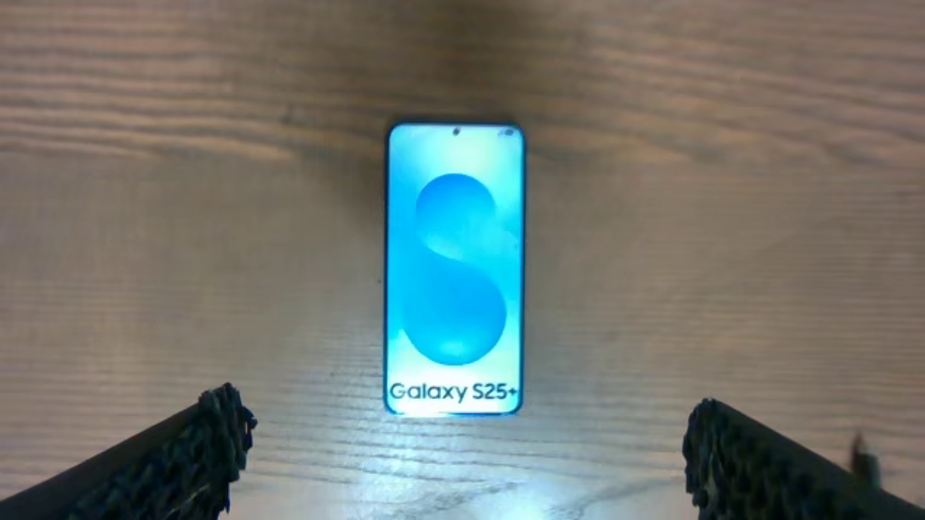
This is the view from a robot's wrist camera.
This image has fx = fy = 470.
The gripper is lined up with the phone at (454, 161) once it moves 0.6 cm left and 0.9 cm up.
The forward distance from the fingertips along the gripper's axis to the phone is 17.8 cm.
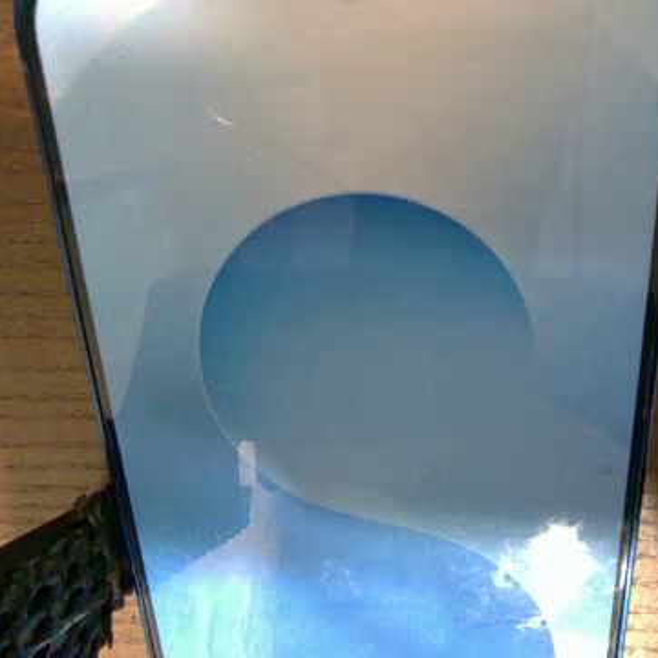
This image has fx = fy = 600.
The gripper is lined up with the phone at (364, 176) once it moves 0.5 cm left and 5.7 cm up.
